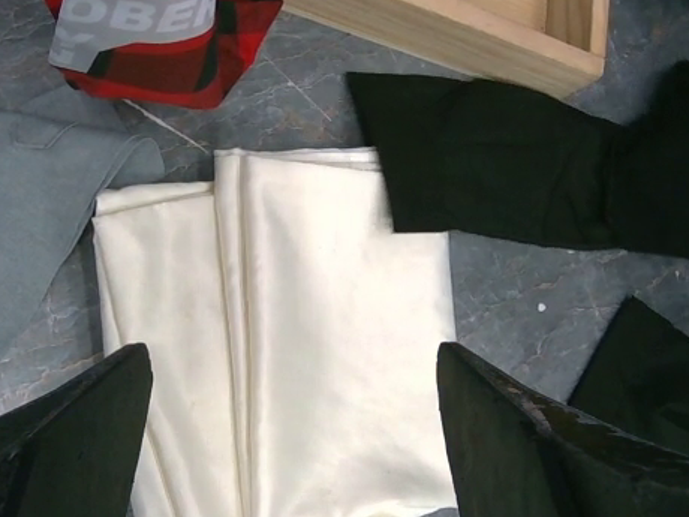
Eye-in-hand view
Which side should I shove the black fabric at (489, 158) from, left or right, so it slides out of the frame across the closer side edge? Left
Would nudging the camera rightward bring the black fabric at (489, 158) closer to the middle of the view? Yes
